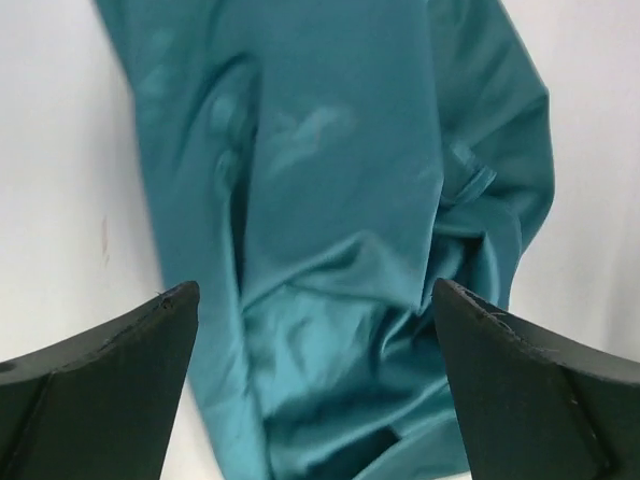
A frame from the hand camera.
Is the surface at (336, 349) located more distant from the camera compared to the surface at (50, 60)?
Yes

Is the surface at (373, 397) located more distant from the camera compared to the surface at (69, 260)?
Yes

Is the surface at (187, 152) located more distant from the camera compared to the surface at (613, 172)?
No

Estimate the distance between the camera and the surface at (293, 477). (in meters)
0.267 meters

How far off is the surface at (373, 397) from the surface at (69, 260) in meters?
0.195 meters

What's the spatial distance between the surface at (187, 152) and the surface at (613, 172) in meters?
0.269 meters

